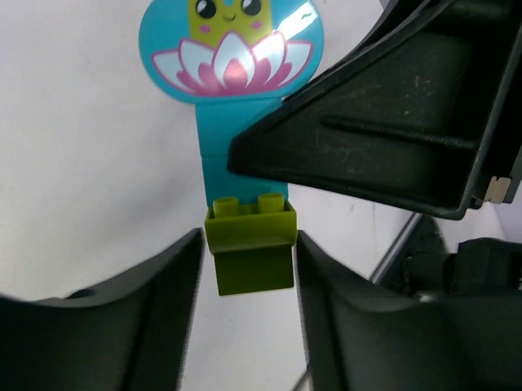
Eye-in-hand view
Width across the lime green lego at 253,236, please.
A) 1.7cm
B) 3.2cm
B
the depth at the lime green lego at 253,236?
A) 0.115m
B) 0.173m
A
